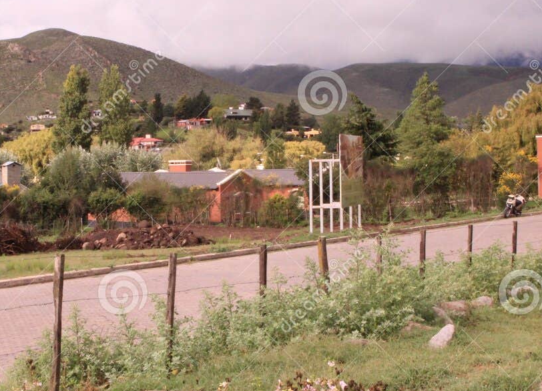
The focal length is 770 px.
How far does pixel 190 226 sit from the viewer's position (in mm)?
33916

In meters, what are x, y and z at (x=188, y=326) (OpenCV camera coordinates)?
(-0.96, 1.52, 8.82)

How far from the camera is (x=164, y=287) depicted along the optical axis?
53.7 ft

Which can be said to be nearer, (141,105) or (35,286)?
(35,286)

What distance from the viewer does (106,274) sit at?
19.7 m

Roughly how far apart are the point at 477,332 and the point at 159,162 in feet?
148

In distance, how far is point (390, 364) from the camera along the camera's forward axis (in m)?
7.09

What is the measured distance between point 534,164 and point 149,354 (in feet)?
154

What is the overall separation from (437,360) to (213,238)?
76.1 feet

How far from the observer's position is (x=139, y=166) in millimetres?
49065

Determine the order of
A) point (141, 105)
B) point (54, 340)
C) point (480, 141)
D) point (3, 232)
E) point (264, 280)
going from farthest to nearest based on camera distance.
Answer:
1. point (141, 105)
2. point (480, 141)
3. point (3, 232)
4. point (264, 280)
5. point (54, 340)

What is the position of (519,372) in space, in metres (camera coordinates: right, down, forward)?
(2.13, 1.53, 6.71)

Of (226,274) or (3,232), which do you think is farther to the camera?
(3,232)

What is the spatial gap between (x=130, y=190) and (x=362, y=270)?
87.4 ft

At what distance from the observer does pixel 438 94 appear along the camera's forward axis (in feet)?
176

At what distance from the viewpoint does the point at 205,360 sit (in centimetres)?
763

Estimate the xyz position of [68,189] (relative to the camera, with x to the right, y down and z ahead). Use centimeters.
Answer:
(-931, -28, 3465)

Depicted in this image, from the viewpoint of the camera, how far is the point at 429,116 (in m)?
51.3

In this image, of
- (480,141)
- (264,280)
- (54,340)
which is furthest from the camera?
(480,141)

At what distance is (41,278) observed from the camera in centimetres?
1825

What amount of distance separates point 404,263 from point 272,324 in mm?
5445

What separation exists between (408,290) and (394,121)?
47.7 m

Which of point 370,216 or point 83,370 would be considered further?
point 370,216
